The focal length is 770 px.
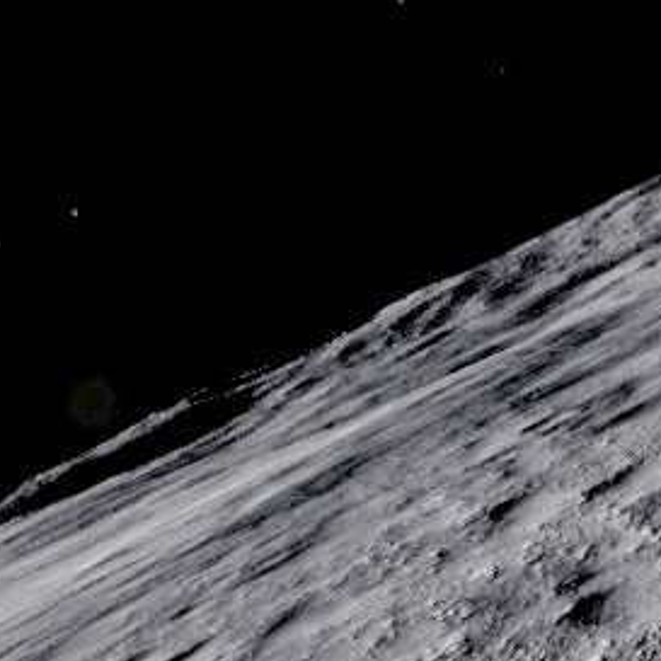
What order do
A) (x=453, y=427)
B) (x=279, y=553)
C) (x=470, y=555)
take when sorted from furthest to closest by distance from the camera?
(x=453, y=427), (x=279, y=553), (x=470, y=555)

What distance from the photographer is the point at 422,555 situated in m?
6.76

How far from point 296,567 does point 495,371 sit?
535 inches

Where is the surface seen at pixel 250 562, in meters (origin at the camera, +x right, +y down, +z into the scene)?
(-1.08, 3.15, 9.93)

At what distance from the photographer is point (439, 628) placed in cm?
493

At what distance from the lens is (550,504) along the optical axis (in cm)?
661

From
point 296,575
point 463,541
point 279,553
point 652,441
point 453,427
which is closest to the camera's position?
point 463,541

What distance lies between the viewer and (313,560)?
8.41m

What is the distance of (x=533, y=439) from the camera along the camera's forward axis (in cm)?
962

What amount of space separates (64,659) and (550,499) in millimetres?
6421

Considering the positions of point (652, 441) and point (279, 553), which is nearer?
point (652, 441)

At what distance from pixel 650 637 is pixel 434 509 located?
4.56 m

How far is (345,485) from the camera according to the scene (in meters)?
12.9

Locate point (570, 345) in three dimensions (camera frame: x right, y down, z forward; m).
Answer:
(5.53, 0.55, 19.03)

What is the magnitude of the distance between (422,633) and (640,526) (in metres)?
1.61

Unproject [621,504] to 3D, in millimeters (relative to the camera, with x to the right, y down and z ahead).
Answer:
(2125, 1344, 5845)

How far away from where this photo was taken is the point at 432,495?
905cm

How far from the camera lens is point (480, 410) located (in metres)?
14.4

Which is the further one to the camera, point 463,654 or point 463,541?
point 463,541

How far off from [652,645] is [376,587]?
3.04 meters

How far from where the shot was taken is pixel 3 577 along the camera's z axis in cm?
2914

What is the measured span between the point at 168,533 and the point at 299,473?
3518 mm
